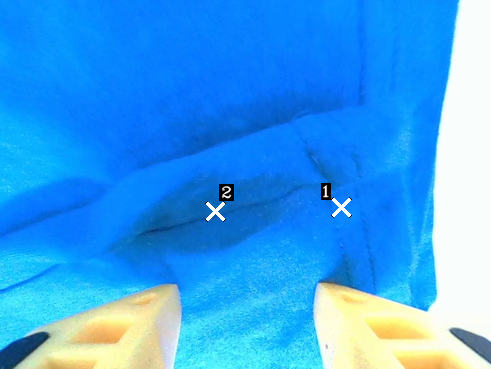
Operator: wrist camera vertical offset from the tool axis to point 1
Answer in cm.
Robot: 2.9 up
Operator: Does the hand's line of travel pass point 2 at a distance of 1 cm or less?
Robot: No.
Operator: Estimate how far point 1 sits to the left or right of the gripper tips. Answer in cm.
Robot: 2.7 right
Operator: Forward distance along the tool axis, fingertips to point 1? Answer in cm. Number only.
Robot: 0.7
